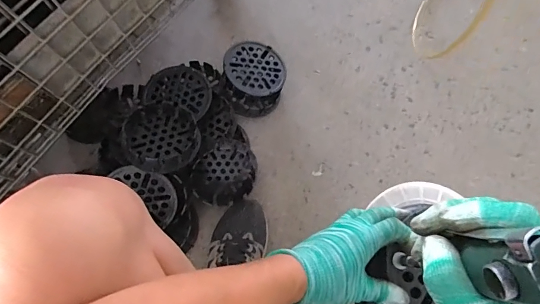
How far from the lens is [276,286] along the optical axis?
1.054 ft

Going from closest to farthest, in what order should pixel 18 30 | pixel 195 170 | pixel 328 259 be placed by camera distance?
pixel 328 259 → pixel 18 30 → pixel 195 170

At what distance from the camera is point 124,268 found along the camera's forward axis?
10.80 inches

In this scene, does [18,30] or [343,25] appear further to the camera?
[343,25]

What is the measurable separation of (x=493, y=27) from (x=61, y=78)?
0.90m

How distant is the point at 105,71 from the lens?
26.10 inches

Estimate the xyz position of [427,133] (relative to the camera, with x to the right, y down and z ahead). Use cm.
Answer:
(34.1, -4.0, 76.9)

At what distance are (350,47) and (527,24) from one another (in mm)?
412

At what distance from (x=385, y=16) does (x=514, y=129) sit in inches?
14.97

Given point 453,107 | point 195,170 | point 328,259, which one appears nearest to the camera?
point 328,259

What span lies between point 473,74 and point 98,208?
81.2 centimetres

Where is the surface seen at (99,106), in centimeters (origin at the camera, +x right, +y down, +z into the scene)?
(-35.8, -9.6, 76.1)

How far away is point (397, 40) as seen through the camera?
0.82 m

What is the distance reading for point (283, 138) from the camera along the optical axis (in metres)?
0.78

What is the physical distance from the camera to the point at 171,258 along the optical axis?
1.214 ft

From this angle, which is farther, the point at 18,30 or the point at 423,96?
the point at 423,96

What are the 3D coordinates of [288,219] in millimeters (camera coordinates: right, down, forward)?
(38, 138, 738)

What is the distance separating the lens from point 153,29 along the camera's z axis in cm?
68.0

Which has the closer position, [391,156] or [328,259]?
[328,259]

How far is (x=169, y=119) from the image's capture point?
0.68m

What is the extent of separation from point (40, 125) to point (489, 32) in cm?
93.7

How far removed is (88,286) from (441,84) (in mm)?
784

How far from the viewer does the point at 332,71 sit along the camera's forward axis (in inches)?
32.08
